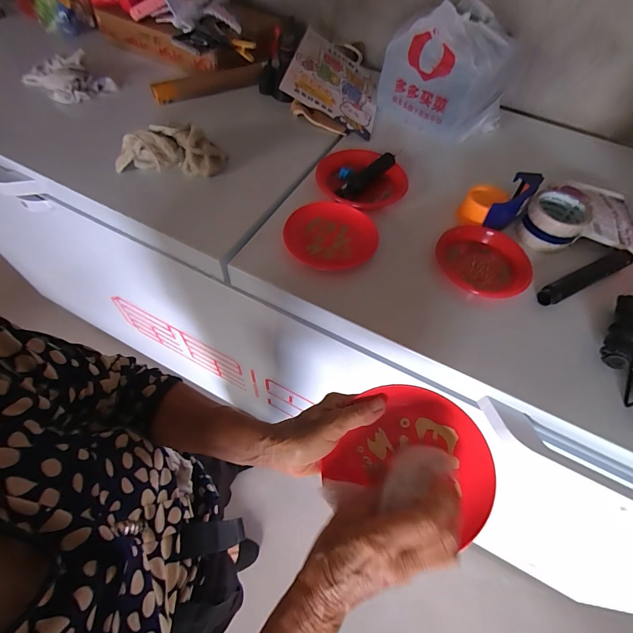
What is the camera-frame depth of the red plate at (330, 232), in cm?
54.6
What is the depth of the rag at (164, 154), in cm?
60.4
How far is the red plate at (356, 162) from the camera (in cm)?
63.1
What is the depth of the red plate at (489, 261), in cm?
54.0
